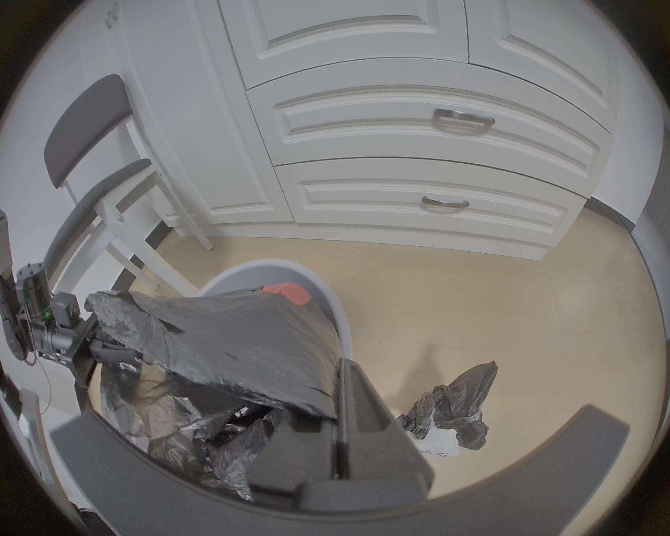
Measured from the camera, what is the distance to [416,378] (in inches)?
12.13

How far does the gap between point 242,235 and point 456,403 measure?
773 mm

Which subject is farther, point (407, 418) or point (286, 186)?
point (286, 186)

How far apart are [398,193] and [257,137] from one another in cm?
34.0

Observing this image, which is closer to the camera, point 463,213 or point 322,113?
point 322,113

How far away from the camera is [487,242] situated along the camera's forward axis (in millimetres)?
410

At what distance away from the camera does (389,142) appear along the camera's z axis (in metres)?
0.289

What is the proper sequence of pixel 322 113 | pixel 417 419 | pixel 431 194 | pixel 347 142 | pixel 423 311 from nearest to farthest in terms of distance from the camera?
pixel 417 419 < pixel 322 113 < pixel 347 142 < pixel 431 194 < pixel 423 311

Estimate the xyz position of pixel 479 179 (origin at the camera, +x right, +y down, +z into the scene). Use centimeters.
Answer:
(29.6, -18.1, 28.6)

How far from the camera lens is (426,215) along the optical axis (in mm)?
398

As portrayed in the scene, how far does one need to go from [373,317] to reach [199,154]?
0.637 meters

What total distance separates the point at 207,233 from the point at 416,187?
835 mm

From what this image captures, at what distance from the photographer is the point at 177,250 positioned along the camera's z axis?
2.424ft

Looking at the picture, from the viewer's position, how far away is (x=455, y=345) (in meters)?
0.328

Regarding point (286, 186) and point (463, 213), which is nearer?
point (463, 213)

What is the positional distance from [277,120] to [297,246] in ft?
1.213

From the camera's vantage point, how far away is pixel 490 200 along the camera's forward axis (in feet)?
1.017

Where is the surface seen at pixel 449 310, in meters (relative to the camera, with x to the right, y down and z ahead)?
(0.268, 0.098, 0.377)

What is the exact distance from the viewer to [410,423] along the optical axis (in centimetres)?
21.0

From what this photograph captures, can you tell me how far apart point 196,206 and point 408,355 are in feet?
2.708

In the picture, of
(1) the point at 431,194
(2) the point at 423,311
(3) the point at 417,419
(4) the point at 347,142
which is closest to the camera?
(3) the point at 417,419

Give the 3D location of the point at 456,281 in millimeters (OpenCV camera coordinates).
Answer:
(316, 33, 416)

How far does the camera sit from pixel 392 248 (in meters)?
0.513
